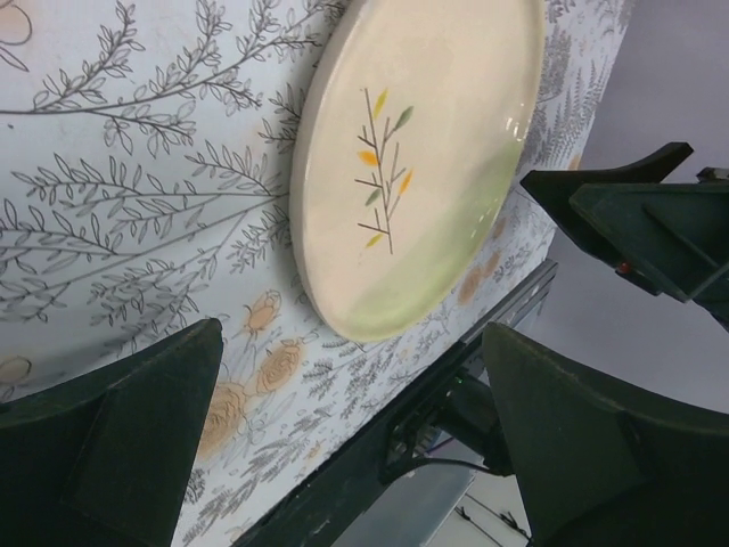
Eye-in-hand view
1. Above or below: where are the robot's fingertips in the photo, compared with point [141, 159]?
In the photo, the robot's fingertips are below point [141, 159].
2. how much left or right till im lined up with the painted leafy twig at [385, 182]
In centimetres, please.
1.5 centimetres to the right, approximately.
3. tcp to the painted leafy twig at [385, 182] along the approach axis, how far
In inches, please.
Looks like 3.4 inches.
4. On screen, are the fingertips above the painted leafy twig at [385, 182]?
No.
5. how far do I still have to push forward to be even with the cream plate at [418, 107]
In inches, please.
Approx. 4.2 inches.
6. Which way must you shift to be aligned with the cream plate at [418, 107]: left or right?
For the cream plate at [418, 107], it's right.
